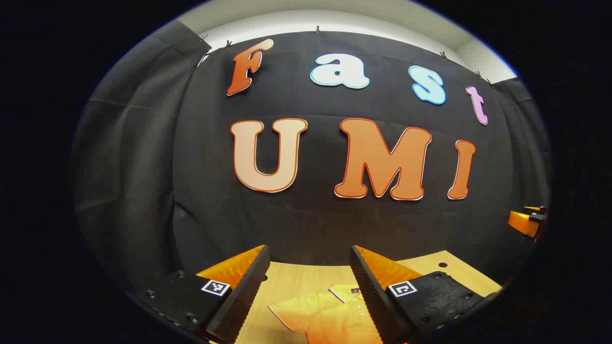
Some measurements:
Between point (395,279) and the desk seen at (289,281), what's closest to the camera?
That would be point (395,279).
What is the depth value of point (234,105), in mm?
It's 634 millimeters away.
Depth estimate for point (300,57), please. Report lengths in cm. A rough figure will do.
It's about 55 centimeters away.
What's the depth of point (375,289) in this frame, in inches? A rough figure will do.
That's 3 inches.
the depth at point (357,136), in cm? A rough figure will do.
Maybe 52 centimeters.
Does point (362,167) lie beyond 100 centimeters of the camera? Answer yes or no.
no
